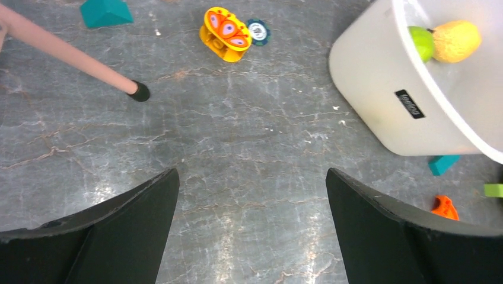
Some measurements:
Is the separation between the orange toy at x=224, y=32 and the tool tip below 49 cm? Yes
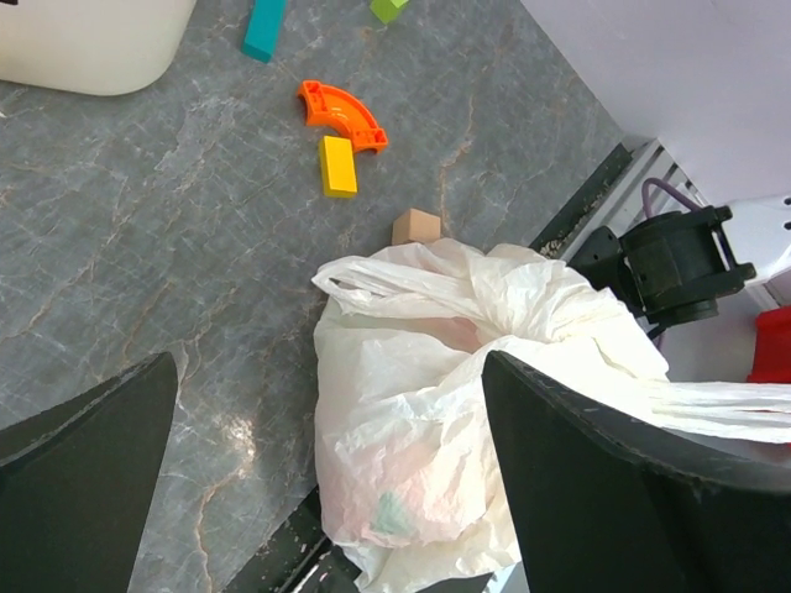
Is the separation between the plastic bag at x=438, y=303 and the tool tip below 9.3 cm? No
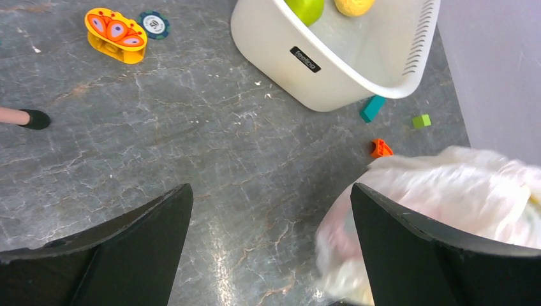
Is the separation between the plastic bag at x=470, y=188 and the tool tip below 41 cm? Yes
